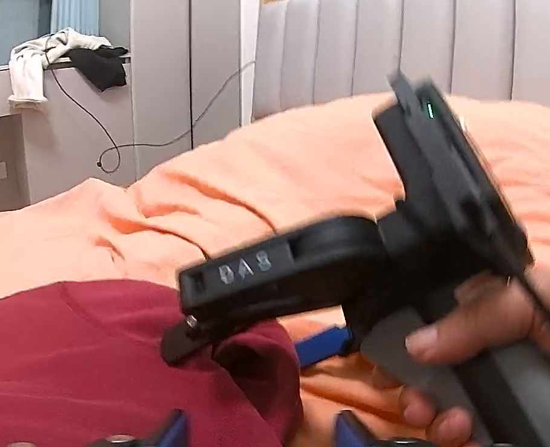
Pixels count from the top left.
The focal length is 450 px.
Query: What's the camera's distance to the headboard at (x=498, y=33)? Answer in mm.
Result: about 869 mm
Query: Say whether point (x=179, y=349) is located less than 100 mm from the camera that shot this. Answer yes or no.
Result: no
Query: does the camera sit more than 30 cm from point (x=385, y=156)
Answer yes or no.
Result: yes
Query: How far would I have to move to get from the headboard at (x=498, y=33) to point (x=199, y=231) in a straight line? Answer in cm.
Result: about 83.9 cm
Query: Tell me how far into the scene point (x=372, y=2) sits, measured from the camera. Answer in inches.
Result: about 45.3 in
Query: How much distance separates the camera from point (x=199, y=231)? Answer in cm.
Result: about 45.6 cm
